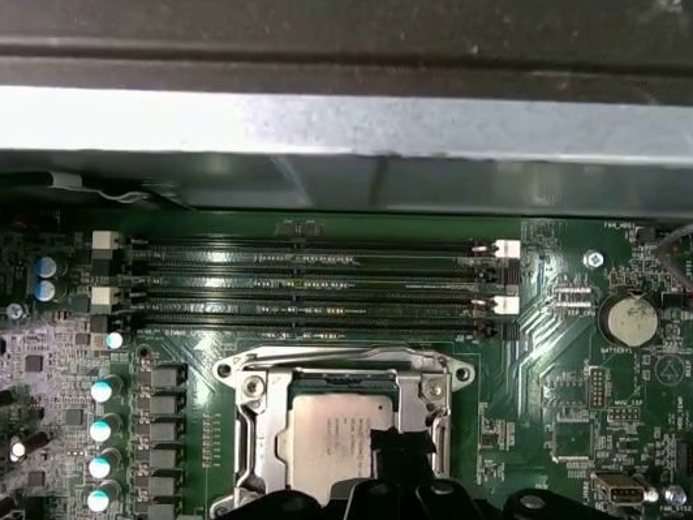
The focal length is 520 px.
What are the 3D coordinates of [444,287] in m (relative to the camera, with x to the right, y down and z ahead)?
(0.039, 0.011, 0.202)

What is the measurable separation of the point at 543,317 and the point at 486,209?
52 mm

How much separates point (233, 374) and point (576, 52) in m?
0.178

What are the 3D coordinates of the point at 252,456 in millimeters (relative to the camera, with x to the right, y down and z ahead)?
(-36, 76, 200)

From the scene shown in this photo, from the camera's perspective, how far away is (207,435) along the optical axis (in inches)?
8.08

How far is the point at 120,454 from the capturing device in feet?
0.675

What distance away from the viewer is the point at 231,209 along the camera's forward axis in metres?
0.208

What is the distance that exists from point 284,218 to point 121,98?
0.148 m

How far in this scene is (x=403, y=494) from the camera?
0.116m

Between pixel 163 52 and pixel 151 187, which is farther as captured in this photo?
pixel 151 187

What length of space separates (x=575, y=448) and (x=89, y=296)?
0.203 m

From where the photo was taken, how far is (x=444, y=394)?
0.199m

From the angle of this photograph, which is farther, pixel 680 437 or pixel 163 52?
pixel 680 437

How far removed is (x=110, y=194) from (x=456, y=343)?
0.458 ft

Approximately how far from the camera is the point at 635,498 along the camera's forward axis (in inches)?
7.46

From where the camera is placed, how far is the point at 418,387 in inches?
7.83

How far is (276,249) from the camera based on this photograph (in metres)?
0.204

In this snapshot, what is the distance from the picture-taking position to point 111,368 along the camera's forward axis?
20.6 cm

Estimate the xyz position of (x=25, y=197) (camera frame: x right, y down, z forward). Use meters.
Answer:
(-0.113, -0.022, 0.185)

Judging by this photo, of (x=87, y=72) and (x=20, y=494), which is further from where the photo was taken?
(x=20, y=494)

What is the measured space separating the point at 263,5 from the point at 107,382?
18.1 cm
